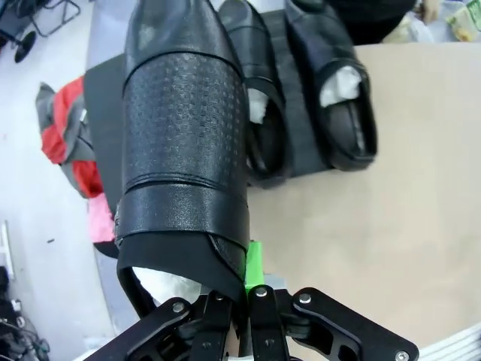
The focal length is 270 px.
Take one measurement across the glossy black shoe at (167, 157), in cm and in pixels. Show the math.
Physical span ≈ 6.1 cm
Opposite edges: (122, 158), (246, 157)
Apparent span = √((246 - 122)² + (158 - 157)²) = 124 px
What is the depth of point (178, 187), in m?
0.113
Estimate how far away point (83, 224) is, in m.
1.552
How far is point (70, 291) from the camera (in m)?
1.540
